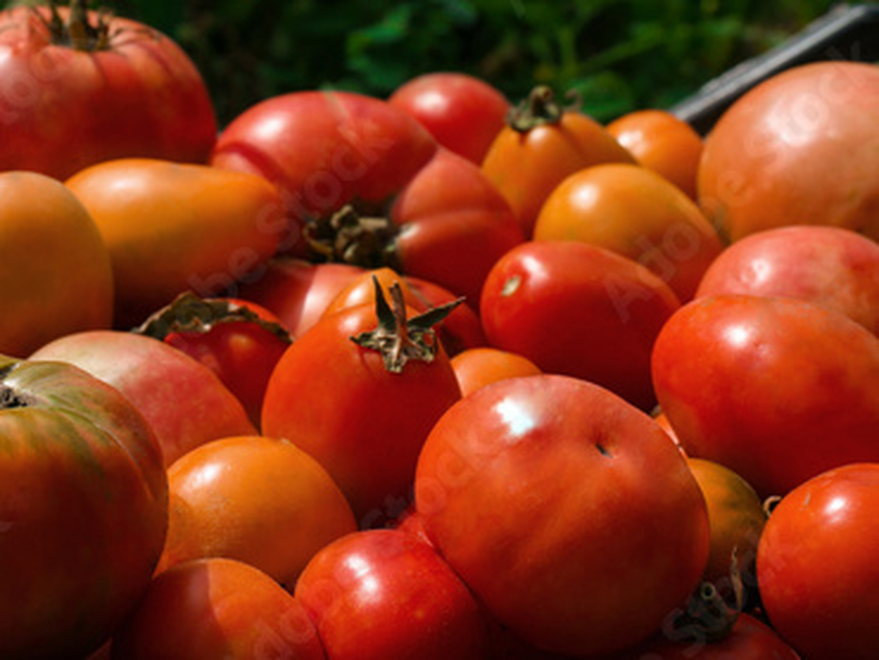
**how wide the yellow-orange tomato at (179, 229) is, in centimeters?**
5.6 centimeters

